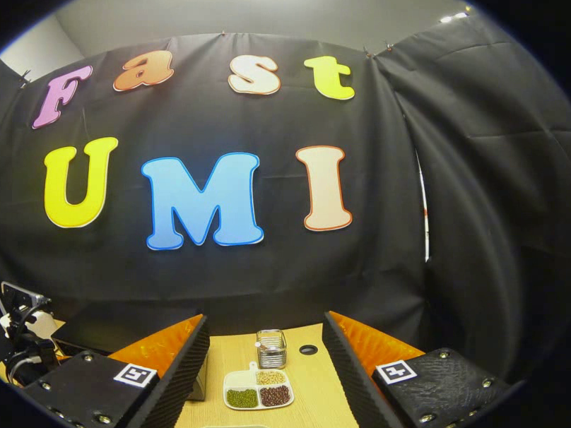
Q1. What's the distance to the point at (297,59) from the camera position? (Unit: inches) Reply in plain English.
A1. The point at (297,59) appears at a camera distance of 28 inches.

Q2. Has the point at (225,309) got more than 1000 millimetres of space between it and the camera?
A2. No

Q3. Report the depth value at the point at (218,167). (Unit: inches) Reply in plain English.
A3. The z-distance from the camera to the point at (218,167) is 24 inches.

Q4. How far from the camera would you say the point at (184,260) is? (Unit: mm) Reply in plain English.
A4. The camera is separated from the point at (184,260) by 580 millimetres.

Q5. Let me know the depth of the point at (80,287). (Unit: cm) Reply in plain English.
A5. The point at (80,287) appears at a camera distance of 47 centimetres.

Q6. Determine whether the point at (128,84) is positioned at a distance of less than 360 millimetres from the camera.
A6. No

